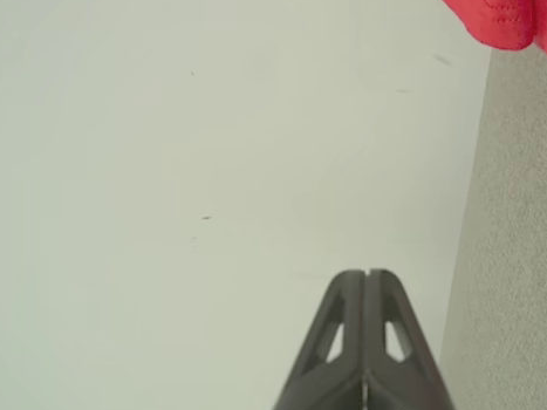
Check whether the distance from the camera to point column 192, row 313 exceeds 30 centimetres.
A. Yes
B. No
A. Yes
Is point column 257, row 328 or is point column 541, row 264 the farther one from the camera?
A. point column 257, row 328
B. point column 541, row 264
A. point column 257, row 328
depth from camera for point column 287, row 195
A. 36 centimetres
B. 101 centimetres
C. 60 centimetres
C. 60 centimetres
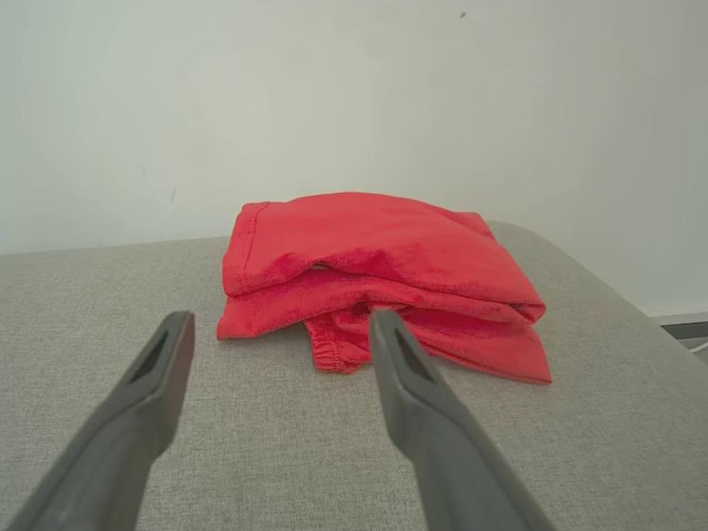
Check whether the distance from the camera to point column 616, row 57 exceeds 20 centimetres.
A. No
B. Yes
B. Yes
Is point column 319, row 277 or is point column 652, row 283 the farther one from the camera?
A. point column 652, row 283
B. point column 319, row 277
A. point column 652, row 283
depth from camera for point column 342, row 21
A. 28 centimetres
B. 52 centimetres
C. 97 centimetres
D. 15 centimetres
B. 52 centimetres
